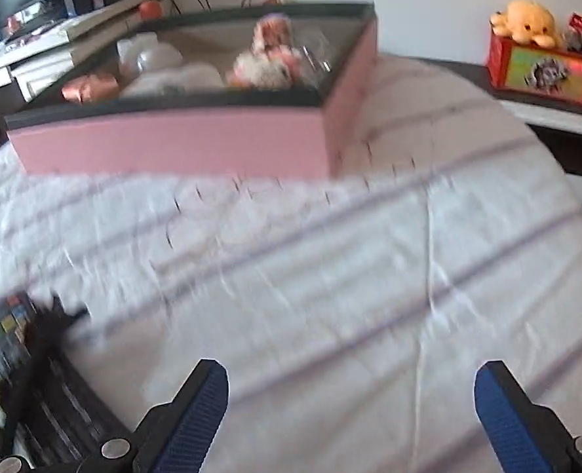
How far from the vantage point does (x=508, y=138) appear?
0.250 meters

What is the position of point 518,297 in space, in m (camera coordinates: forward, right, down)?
(0.157, 0.100, 0.026)

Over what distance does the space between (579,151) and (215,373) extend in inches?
47.77

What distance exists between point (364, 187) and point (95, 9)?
1.255 m

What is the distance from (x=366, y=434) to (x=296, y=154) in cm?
15.6

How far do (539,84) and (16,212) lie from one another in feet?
4.009

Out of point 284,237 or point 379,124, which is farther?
point 379,124

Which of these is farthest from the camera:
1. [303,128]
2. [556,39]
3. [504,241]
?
[556,39]

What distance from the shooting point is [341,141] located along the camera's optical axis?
25.1cm

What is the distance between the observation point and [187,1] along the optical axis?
1263 mm

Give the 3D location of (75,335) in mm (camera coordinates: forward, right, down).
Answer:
(178, -109, 47)

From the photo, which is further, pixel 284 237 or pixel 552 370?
pixel 284 237

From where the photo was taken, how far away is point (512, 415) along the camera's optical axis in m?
0.077

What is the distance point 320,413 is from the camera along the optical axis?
0.444ft

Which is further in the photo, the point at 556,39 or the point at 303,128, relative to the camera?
the point at 556,39

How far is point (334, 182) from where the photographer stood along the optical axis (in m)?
0.233

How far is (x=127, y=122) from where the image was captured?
0.245m

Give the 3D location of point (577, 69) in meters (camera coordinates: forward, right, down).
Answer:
(0.869, 0.793, -0.502)

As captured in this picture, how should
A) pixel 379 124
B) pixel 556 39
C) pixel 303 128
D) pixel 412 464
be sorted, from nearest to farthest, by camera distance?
1. pixel 412 464
2. pixel 303 128
3. pixel 379 124
4. pixel 556 39

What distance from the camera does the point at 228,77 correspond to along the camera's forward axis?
27.9 centimetres

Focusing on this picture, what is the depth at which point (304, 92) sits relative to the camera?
0.204 metres

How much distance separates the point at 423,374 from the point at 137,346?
0.405ft

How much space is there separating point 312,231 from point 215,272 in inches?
2.08
